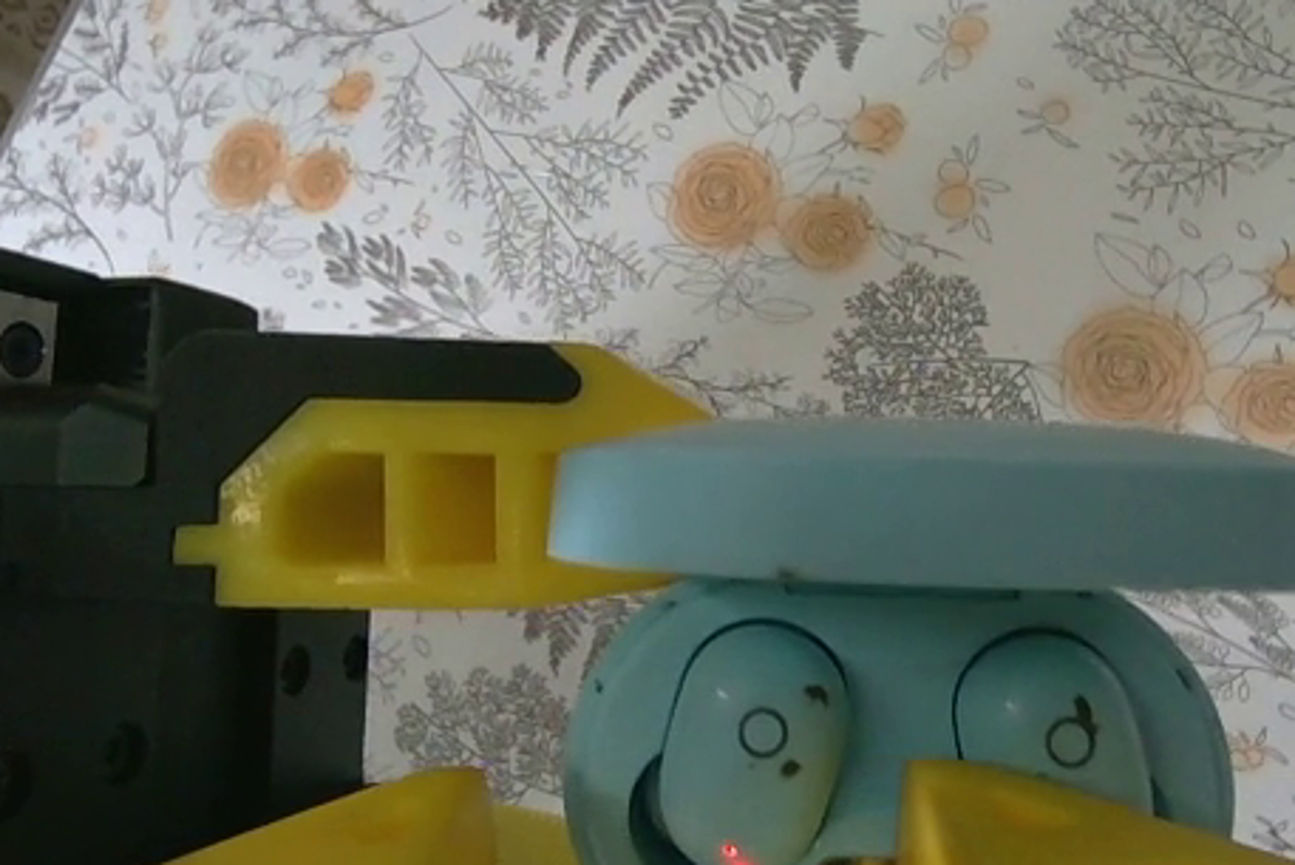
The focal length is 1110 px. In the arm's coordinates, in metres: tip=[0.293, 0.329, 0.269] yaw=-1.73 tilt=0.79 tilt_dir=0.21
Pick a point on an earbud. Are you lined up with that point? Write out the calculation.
Earbud: pixel (752, 752)
Going straight down, the gripper lands at: (696, 818)
Error right in the image ≈ 0.006 m
Error up in the image ≈ 0.005 m
Image right, in the arm's axes = (cos(yaw), sin(yaw)) = (cos(-1.73), sin(-1.73)) = (-0.159, -0.987)
Image up, in the arm's axes = (-sin(yaw), cos(yaw)) = (0.987, -0.159)
Move = error right × image right + error up × image up = 0.006 × (-0.159, -0.987) + 0.005 × (0.987, -0.159) = (0.004, -0.007) m
New position = tip + move = (0.293, 0.329) + (0.004, -0.007) = (0.297, 0.322) m
Length of the move = √(0.004² + (-0.007)²) = 0.008 m
Lined up (within 0.02 m)? 0.008 < 0.02, so yes
